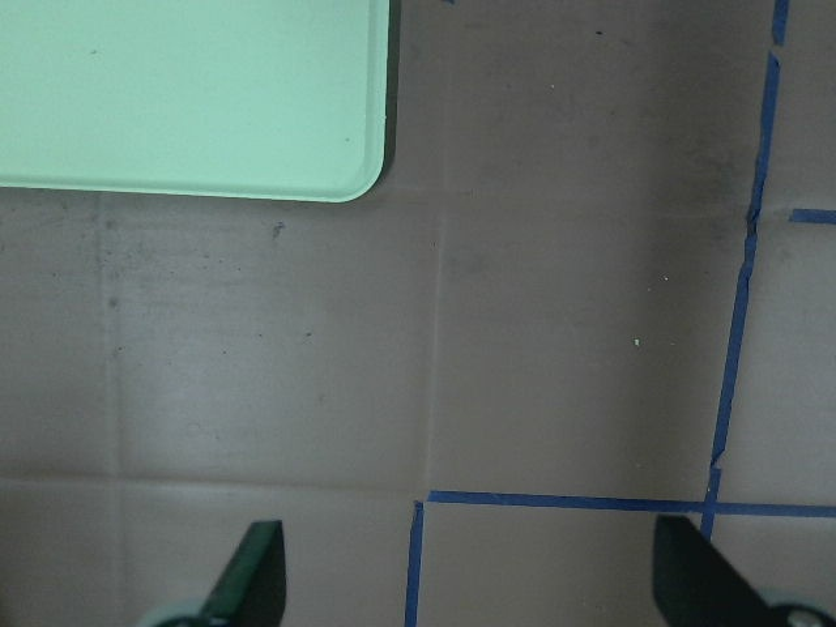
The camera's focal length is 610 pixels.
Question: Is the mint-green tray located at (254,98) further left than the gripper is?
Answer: Yes.

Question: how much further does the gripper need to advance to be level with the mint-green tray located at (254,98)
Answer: Roughly 289 mm.

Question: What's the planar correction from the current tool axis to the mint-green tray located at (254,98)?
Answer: 133 mm to the left; 183 mm up.

